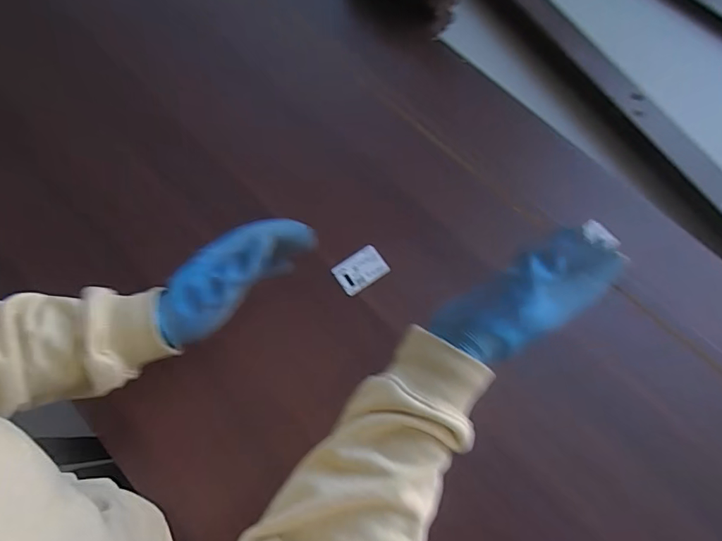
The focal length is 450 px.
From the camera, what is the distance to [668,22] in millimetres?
1034

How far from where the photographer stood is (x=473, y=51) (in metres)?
0.780

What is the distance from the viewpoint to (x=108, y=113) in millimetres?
1004

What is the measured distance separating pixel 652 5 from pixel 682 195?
0.536 m

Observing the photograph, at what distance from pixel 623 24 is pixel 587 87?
456mm

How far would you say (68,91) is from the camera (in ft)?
3.189

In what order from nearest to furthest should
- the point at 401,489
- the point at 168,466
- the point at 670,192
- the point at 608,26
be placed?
the point at 401,489, the point at 168,466, the point at 670,192, the point at 608,26

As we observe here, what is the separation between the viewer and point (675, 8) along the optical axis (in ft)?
3.298

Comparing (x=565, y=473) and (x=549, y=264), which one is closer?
(x=549, y=264)

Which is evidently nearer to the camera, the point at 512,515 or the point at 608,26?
the point at 512,515

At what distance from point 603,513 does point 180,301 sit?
46.2cm

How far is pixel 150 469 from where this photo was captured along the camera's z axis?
52.6cm

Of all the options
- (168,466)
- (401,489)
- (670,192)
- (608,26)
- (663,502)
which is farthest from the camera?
(608,26)

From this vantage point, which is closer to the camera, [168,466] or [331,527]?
[331,527]

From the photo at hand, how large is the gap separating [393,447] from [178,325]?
212 mm

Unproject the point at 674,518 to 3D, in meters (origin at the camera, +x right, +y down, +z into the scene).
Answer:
(0.314, 0.249, 0.450)

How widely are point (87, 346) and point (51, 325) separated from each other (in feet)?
0.118

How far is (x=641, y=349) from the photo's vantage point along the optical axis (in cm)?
51.4

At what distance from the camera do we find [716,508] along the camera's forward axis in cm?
45.6

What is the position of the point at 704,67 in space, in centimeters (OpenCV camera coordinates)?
(83.5, -49.4, 109.5)

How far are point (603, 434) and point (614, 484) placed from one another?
0.049 m

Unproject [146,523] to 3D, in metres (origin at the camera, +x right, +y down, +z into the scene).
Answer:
(-0.193, 0.227, 0.404)

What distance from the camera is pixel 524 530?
0.466m
